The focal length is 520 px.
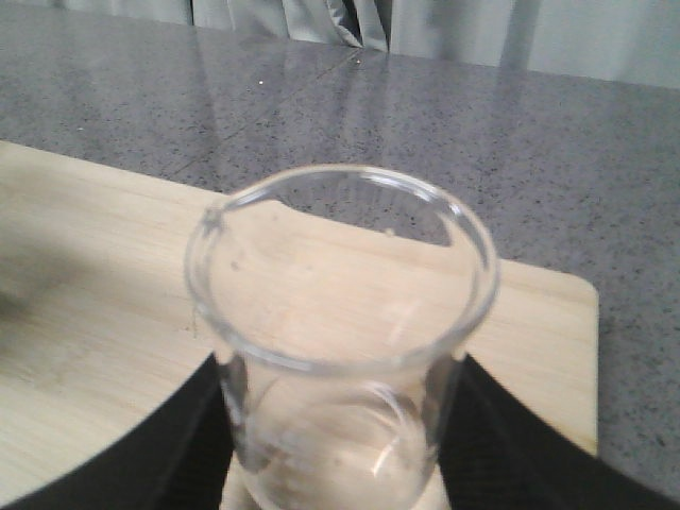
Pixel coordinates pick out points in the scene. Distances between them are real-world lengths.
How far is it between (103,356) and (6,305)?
46 mm

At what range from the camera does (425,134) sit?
34.9 cm

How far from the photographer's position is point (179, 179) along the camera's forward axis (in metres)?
0.288

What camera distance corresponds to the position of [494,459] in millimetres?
81

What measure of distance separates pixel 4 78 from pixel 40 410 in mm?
383

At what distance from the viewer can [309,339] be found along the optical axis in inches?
5.65

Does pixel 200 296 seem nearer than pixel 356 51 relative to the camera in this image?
Yes

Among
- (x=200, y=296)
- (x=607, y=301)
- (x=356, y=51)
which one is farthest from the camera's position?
(x=356, y=51)

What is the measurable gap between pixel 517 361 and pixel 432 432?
0.056 m

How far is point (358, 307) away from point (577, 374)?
0.068 metres

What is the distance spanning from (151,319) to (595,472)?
0.455ft

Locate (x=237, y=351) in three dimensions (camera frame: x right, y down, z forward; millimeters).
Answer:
(-19, 19, 94)

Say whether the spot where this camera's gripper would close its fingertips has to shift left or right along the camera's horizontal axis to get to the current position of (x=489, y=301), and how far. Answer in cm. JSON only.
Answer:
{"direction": "right", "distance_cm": 4.7}

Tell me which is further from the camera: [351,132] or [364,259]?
[351,132]

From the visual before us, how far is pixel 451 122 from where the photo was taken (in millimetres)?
368

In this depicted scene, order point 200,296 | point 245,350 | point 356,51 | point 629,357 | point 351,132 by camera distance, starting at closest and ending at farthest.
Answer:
1. point 245,350
2. point 200,296
3. point 629,357
4. point 351,132
5. point 356,51

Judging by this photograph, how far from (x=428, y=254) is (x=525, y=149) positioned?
0.699 ft

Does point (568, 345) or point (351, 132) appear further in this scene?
point (351, 132)

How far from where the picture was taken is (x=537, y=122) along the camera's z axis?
1.213 ft

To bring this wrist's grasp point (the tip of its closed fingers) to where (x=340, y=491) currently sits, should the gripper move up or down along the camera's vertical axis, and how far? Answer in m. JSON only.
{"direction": "down", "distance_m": 0.019}

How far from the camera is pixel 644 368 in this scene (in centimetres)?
18.1

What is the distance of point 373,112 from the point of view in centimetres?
38.3

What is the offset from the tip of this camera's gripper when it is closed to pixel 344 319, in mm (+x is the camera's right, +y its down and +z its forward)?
(0, -10, 29)

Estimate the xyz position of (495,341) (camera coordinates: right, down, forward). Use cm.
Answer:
(4.8, 3.1, 16.4)

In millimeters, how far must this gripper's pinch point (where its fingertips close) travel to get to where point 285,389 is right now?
17

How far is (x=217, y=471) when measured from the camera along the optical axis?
0.095 metres

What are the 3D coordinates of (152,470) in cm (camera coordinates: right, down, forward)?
(-2.6, 3.0, 7.0)
